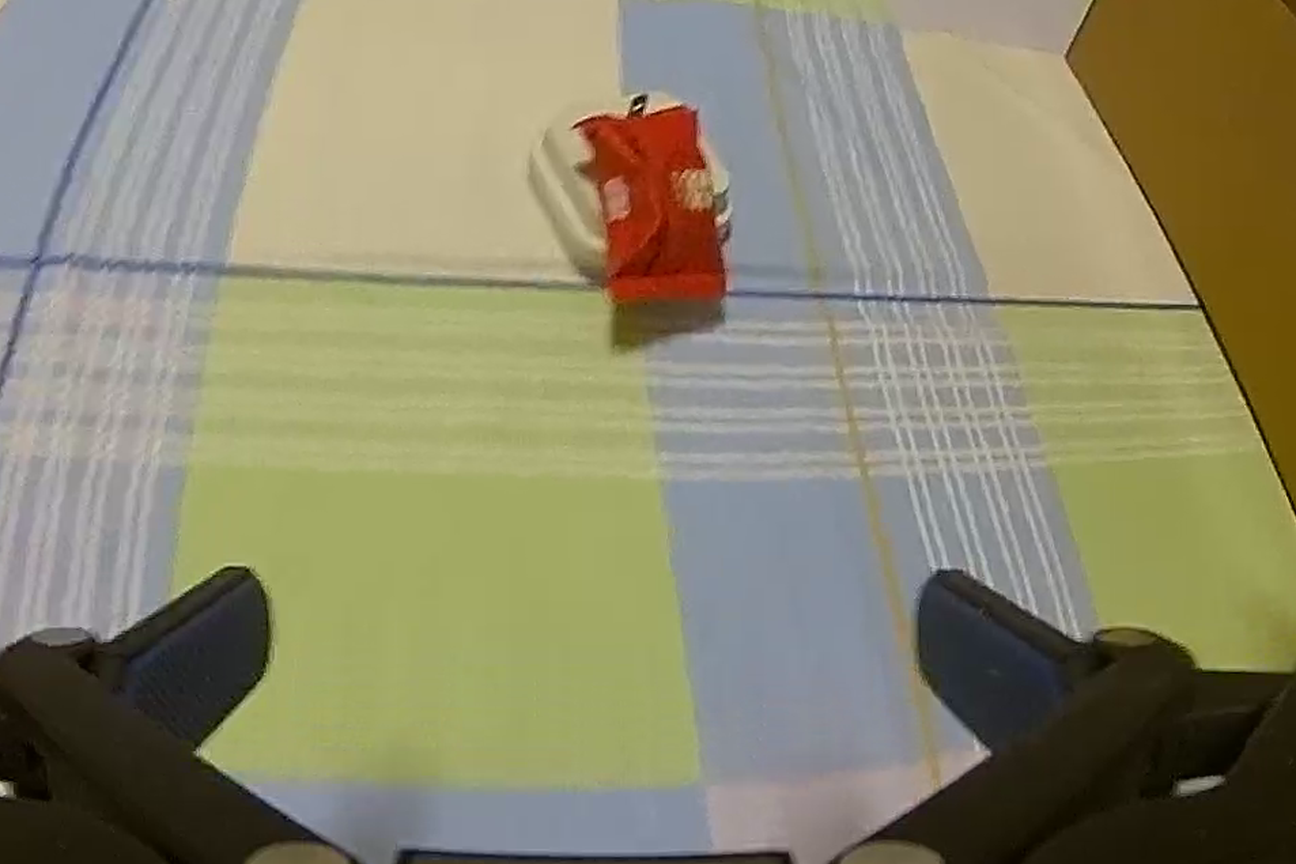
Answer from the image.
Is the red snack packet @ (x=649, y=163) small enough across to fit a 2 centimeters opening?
No

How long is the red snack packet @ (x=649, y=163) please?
Roughly 64 millimeters

